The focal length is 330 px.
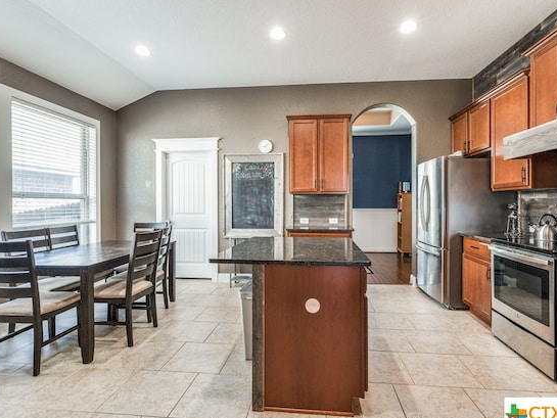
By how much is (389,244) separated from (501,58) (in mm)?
4687

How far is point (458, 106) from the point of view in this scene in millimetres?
4611

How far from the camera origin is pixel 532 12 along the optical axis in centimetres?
306

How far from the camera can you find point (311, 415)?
1.81m

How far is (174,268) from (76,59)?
264 cm

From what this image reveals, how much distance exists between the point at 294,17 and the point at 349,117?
1701 mm

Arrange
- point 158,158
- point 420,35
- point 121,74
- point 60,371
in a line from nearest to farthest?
point 60,371
point 420,35
point 121,74
point 158,158

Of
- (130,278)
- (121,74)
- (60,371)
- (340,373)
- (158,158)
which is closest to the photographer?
(340,373)

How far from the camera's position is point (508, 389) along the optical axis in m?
2.11

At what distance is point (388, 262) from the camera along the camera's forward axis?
660 cm

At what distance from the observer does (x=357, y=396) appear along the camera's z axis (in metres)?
1.79

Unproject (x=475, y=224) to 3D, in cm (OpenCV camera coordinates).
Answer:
(212, 17, 360)

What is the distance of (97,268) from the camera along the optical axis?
245 centimetres

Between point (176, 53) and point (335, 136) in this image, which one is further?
point (335, 136)

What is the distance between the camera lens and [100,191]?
482cm

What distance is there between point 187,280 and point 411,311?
3.20m

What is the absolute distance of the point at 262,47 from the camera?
3662 millimetres

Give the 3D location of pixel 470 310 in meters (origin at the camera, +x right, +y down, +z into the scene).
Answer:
(2.04, 1.08, 3.55)

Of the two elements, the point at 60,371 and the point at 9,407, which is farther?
the point at 60,371

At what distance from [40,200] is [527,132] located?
490cm

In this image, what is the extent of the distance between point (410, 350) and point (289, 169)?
2.76m

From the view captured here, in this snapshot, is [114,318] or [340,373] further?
[114,318]

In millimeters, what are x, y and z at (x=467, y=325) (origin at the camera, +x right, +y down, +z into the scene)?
(1818, 1124, 3217)
